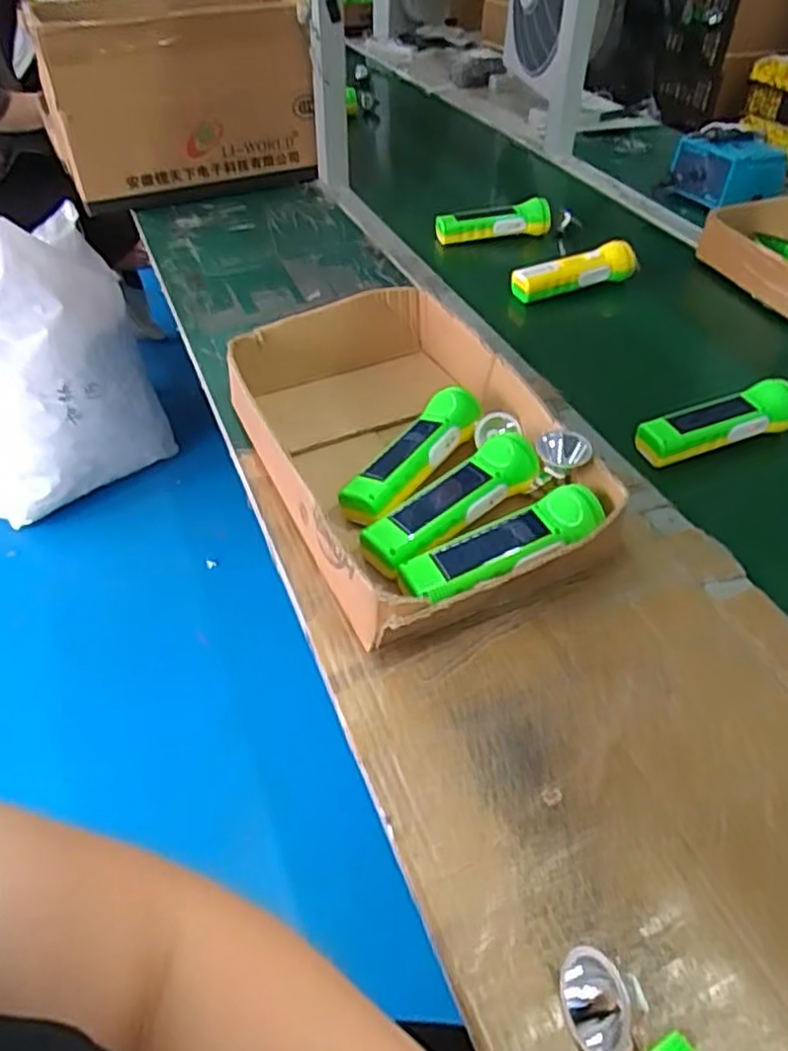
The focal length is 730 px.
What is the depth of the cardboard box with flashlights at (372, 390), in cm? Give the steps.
Endpoints: (349, 296), (515, 604)
True span ≈ 31.4 cm
Span in the image = √((515 - 349)² + (604 - 296)²) = 350 px
Depth = focal length · true span / span in the image = 730 · 31.4 / 350 = 65.5 cm
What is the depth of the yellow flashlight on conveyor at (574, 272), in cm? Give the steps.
Endpoints: (512, 294), (636, 255)
True span ≈ 17.1 cm
Span in the image = √((636 - 512)² + (294 - 255)²) = 130 px
Depth = focal length · true span / span in the image = 730 · 17.1 / 130 = 96.0 cm
